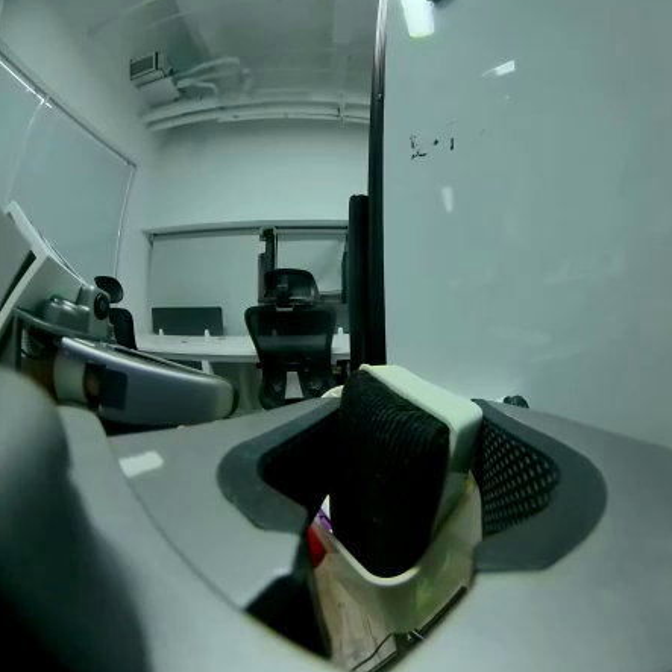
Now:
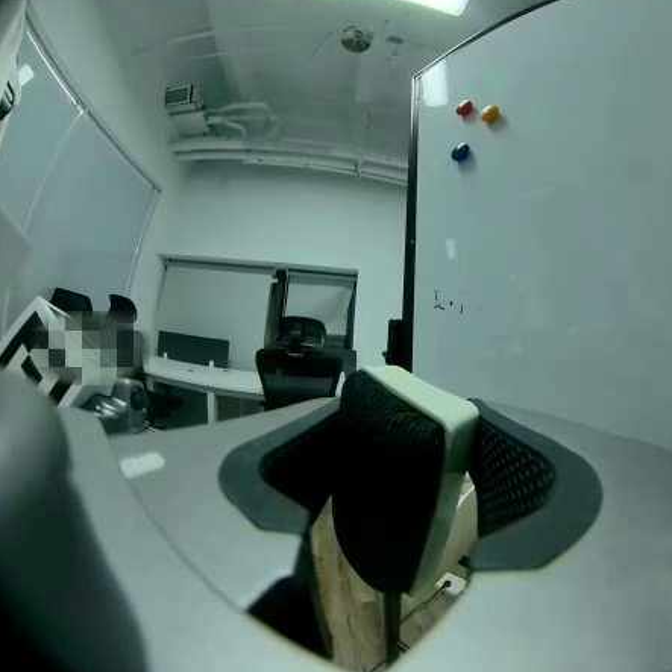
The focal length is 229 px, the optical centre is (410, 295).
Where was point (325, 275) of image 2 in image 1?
[315, 229]
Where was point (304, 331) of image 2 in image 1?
[291, 283]
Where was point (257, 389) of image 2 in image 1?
[251, 351]
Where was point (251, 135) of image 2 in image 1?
[223, 92]
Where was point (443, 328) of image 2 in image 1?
[425, 179]
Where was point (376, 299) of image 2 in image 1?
hidden
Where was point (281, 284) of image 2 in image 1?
[269, 243]
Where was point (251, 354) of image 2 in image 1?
[241, 315]
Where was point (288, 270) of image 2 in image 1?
[276, 228]
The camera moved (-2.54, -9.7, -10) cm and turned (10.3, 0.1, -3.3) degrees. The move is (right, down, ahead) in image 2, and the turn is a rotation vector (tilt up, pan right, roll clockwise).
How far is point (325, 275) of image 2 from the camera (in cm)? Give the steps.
In image 1: (315, 229)
Lens distortion: small
Corrected for the turn = (315, 229) rotated by (-10.3, -0.1, 3.3) degrees = (321, 267)
Parallax in y = 267 - 275 = -8 px, too small to triangulate
Estimated depth ≈ 221.5 cm
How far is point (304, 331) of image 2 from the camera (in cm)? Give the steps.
In image 1: (291, 283)
Lens distortion: too large to triangulate
Estimated depth ≈ 123.7 cm
